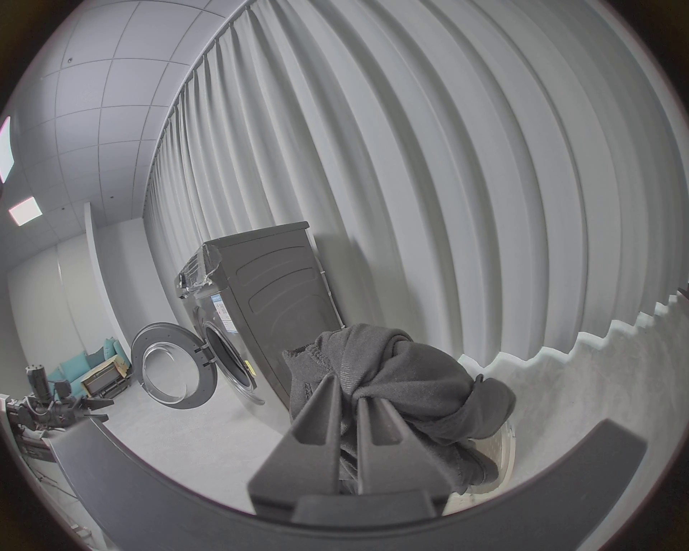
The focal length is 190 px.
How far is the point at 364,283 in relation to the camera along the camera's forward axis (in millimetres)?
855

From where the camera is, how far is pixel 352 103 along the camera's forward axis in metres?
0.62

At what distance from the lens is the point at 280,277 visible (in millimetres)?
566

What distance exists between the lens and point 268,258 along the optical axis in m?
0.54

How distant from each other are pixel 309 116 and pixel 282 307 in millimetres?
854

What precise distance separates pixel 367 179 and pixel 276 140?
1.902 feet

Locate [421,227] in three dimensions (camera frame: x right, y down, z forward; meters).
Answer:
(0.278, -0.172, 0.641)

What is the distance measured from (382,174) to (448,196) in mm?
271

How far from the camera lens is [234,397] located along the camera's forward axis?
1027 millimetres

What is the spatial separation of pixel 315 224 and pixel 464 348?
0.92 m

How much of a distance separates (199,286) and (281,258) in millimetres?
265

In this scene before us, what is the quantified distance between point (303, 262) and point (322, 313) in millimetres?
205

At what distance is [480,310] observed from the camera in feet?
2.07

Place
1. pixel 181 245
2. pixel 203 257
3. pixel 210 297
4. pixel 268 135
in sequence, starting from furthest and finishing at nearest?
pixel 181 245
pixel 268 135
pixel 210 297
pixel 203 257

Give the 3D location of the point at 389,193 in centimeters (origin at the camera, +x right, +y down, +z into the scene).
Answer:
(17.8, -32.8, 70.9)

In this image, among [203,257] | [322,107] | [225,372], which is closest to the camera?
[203,257]

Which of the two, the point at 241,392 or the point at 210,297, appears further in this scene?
the point at 241,392

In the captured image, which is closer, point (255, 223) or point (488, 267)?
point (488, 267)

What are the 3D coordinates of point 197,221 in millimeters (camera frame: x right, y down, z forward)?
(-1291, -465, 1339)

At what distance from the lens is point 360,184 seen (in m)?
0.72

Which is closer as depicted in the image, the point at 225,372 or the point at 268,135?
the point at 225,372

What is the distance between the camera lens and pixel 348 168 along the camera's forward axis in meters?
0.70

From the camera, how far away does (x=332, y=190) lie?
0.82m
